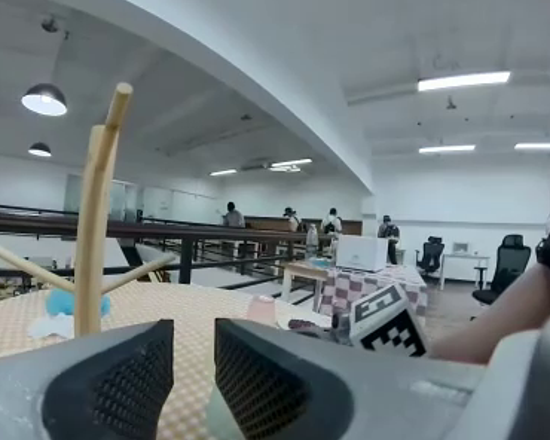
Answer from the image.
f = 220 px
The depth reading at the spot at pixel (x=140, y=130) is 16.9 ft.
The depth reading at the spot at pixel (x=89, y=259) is 0.4 ft.
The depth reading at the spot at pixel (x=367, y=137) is 18.2 ft.
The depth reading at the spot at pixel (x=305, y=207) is 21.6 ft.
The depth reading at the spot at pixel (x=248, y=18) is 5.3 ft.
